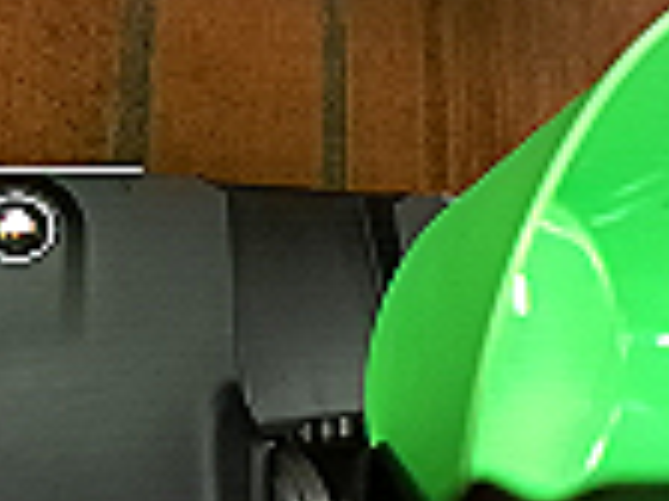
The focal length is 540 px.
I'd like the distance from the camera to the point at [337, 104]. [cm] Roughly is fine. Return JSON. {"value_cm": 92}
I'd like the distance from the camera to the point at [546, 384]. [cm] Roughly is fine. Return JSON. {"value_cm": 17}
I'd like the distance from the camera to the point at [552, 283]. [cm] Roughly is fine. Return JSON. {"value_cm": 17}
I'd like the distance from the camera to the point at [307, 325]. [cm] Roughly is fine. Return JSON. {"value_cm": 51}
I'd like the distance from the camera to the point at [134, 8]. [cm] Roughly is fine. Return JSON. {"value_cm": 76}
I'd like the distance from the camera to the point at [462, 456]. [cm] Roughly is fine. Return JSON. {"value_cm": 11}
